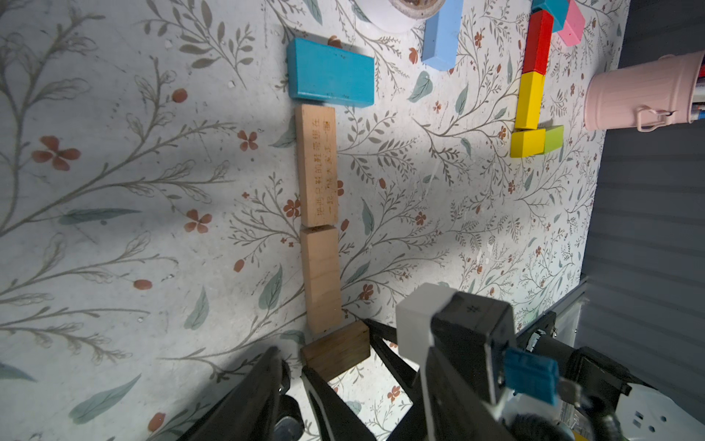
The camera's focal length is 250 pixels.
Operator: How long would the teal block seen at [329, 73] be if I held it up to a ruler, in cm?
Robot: About 6.0 centimeters
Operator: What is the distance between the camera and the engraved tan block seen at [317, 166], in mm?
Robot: About 166 millimeters
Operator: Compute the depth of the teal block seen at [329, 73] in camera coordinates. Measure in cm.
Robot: About 15.7 centimeters
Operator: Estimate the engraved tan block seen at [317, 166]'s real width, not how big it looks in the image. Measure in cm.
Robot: About 2.7 centimeters
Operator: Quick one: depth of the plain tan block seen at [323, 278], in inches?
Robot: About 7.2 inches
